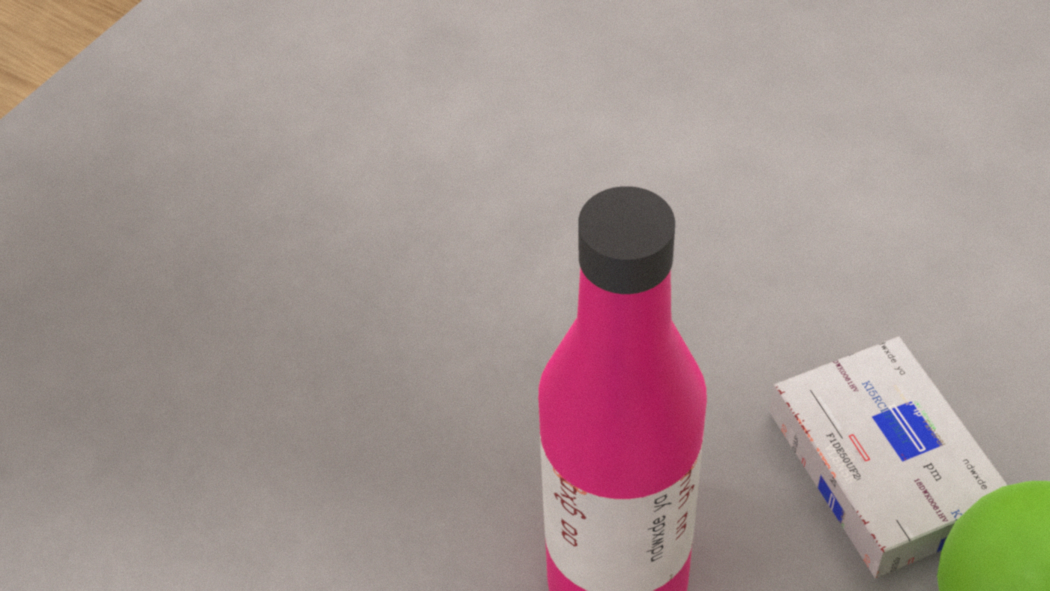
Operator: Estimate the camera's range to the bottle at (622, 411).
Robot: about 518mm
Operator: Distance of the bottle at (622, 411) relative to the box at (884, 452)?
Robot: about 191mm
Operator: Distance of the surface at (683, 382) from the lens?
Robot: about 526mm
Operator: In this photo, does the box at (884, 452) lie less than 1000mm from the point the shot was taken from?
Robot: yes
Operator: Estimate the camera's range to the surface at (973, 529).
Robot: about 596mm
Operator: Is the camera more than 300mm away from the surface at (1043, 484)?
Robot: yes
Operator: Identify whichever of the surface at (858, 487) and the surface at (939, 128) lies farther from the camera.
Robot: the surface at (939, 128)
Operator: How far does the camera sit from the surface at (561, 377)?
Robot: about 529mm
